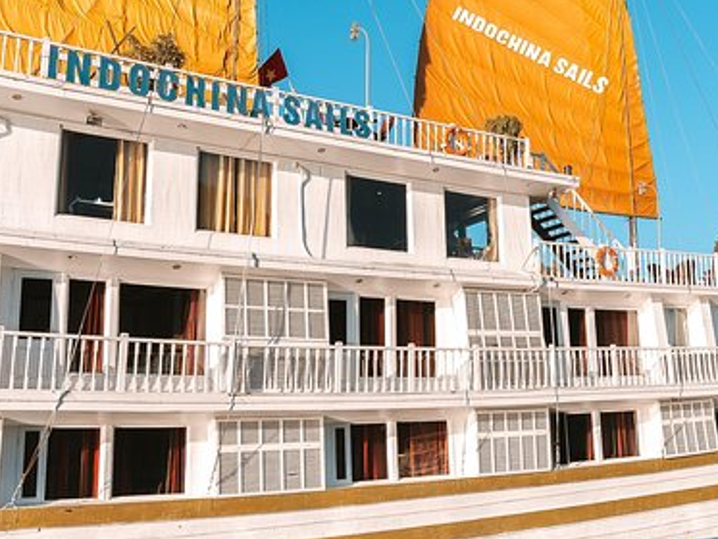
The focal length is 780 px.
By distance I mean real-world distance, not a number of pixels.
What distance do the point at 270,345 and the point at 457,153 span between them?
6.70 m

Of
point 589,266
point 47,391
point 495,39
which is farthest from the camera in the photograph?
point 495,39

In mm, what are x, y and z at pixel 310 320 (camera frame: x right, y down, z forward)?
(-891, 1007, 15607)

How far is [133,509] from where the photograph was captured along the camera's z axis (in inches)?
510

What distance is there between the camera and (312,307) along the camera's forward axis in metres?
15.7

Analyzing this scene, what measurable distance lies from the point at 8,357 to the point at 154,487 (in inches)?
134

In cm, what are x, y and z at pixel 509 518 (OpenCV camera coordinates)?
(302, 499, 1530)

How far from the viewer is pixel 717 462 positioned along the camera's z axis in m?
17.5

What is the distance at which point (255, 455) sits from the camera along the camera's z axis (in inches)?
556

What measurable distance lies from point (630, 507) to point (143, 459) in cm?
1003

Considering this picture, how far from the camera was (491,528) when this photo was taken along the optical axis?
15.1 meters

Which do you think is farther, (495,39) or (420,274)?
(495,39)

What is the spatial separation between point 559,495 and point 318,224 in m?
7.57

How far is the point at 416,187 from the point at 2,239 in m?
8.27

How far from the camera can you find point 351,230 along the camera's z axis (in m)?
17.0

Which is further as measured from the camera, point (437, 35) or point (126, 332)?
point (437, 35)

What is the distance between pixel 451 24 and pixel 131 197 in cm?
1722

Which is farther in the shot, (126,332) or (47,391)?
(126,332)

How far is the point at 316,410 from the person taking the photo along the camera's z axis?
47.5ft

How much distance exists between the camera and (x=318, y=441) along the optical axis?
47.9 ft

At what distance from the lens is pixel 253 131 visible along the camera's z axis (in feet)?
51.3

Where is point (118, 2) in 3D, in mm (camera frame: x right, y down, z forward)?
(-5956, -6724, 20964)

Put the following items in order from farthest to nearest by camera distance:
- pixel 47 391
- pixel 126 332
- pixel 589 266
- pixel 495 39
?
1. pixel 495 39
2. pixel 589 266
3. pixel 126 332
4. pixel 47 391
